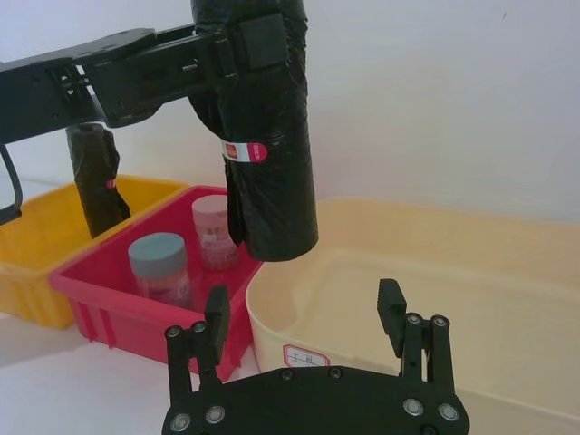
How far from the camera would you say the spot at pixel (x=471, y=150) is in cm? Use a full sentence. The estimated depth of the spot at pixel (x=471, y=150) from the camera is 41.7 centimeters.
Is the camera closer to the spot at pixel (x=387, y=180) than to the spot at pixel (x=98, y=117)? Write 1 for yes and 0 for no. 0
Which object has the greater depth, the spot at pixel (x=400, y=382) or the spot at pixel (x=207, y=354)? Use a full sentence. As for the spot at pixel (x=400, y=382) and the spot at pixel (x=207, y=354), the farther away is the spot at pixel (x=207, y=354).
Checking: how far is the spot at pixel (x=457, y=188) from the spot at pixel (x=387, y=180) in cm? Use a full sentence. The actual distance between the spot at pixel (x=457, y=188) and the spot at pixel (x=387, y=180) is close to 8.6 centimeters.
